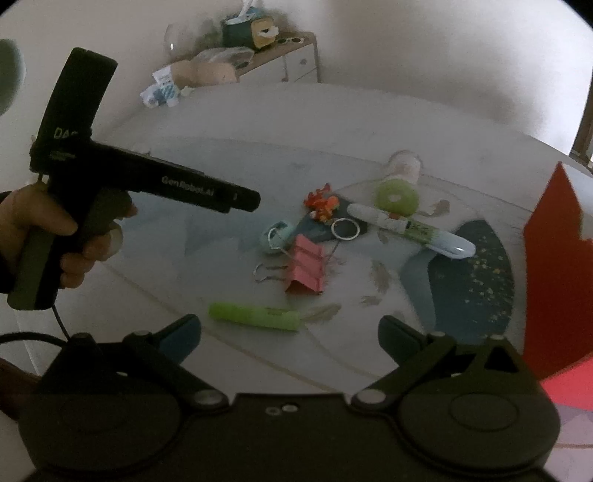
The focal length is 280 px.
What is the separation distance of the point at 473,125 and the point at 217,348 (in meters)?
0.558

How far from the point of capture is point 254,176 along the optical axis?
36.7 cm

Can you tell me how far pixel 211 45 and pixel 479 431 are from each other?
114.7 centimetres

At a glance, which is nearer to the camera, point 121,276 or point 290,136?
point 121,276

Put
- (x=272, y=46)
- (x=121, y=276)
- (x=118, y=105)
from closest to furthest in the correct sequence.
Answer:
(x=121, y=276)
(x=118, y=105)
(x=272, y=46)

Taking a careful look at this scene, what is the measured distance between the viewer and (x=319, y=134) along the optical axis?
1.366ft

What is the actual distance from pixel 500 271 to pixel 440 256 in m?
0.072

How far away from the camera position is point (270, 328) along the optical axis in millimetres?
232

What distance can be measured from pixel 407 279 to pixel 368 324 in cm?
6.0

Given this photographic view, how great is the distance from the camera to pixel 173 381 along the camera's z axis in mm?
62

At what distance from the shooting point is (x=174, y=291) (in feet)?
0.880

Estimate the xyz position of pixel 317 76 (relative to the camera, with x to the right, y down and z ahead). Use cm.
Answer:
(11.7, -82.8, 107.5)

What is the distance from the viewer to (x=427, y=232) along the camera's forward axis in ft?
0.816

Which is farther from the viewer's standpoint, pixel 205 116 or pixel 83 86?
pixel 205 116

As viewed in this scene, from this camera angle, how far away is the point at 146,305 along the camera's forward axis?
26.2 cm

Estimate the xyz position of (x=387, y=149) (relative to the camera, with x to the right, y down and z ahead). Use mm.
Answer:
(142, -158, 370)

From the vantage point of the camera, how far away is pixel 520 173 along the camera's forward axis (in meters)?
0.313
